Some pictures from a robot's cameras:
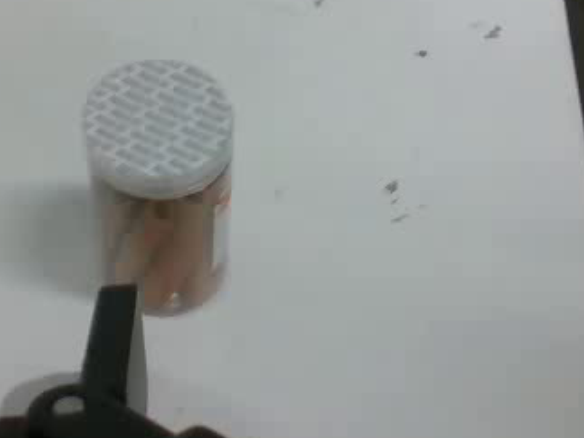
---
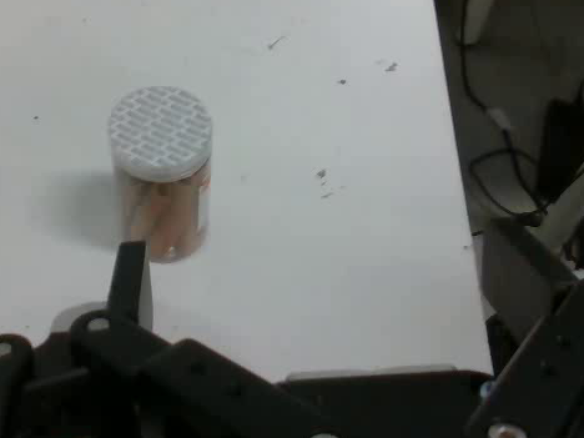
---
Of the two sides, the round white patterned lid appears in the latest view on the left.
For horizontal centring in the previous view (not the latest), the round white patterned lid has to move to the right.
